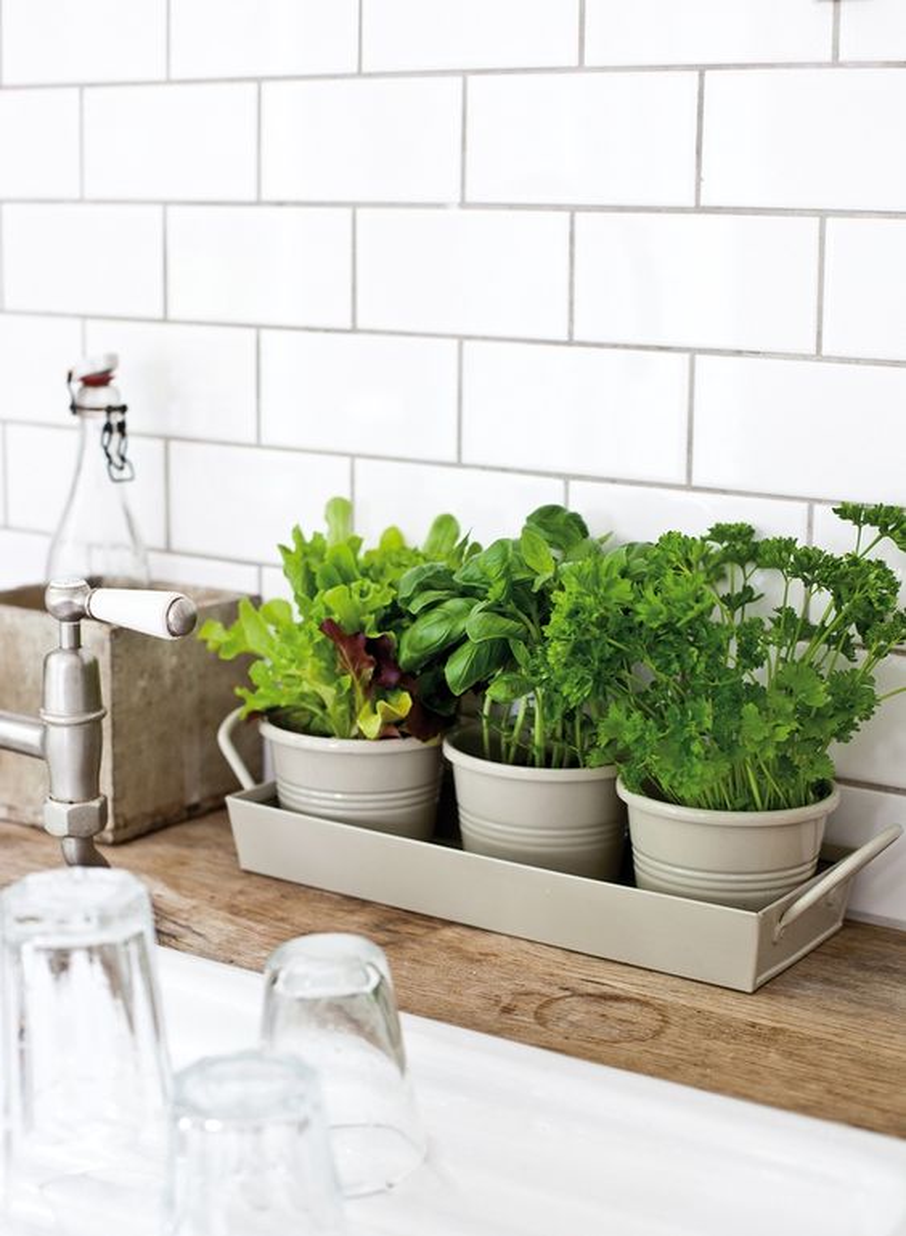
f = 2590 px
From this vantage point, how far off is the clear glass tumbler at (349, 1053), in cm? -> 131.5 centimetres.
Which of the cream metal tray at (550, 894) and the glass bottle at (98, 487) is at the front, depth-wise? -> The cream metal tray.
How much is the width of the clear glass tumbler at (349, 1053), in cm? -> 6.6 centimetres.
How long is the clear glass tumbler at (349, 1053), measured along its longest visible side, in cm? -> 13.2 centimetres.
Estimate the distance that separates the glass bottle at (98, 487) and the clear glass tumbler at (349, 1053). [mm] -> 706 millimetres.
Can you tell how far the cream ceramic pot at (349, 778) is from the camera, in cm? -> 168.6 centimetres.
